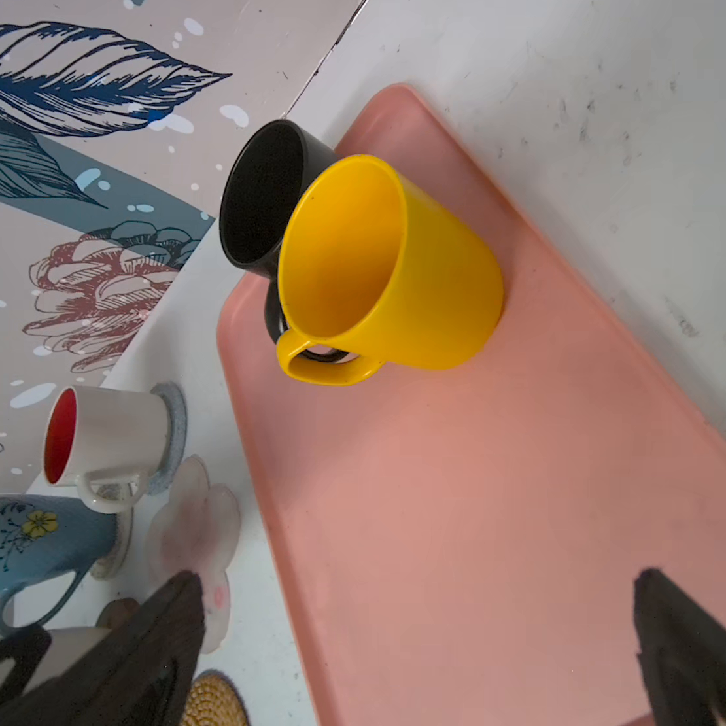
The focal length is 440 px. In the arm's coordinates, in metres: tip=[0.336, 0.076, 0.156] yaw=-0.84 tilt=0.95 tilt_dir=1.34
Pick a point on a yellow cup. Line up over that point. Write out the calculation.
Yellow cup: pixel (432, 279)
Going straight down, the gripper lands at: (607, 525)
Offset right in the image: about -0.039 m
Offset up in the image: about 0.097 m
Image right, in the arm's axes = (cos(yaw), sin(yaw)) = (cos(-0.84), sin(-0.84)) = (0.667, -0.745)
Image up, in the arm's axes = (-sin(yaw), cos(yaw)) = (0.745, 0.667)
Move = offset right * image right + offset up * image up = -0.039 * (0.667, -0.745) + 0.097 * (0.745, 0.667) = (0.046, 0.094) m
Goal = tip + move = (0.336, 0.076) + (0.046, 0.094) = (0.382, 0.170) m
Length of the move = sqrt(0.046^2 + 0.094^2) = 0.105 m
Lined up before moving (within 0.02 m)? 0.105 >= 0.02, so no
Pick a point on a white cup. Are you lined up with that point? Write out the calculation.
White cup: pixel (104, 426)
Going straight down, the gripper lands at: (607, 525)
Offset right in the image: about -0.403 m
Offset up in the image: about 0.060 m
Image right, in the arm's axes = (cos(yaw), sin(yaw)) = (cos(-0.84), sin(-0.84)) = (0.667, -0.745)
Image up, in the arm's axes = (-sin(yaw), cos(yaw)) = (0.745, 0.667)
Move = offset right * image right + offset up * image up = -0.403 * (0.667, -0.745) + 0.060 * (0.745, 0.667) = (-0.224, 0.340) m
Goal = tip + move = (0.336, 0.076) + (-0.224, 0.340) = (0.112, 0.416) m
Length of the move = sqrt((-0.224)^2 + 0.340^2) = 0.407 m
Lined up (within 0.02 m)? 0.407 >= 0.02, so no
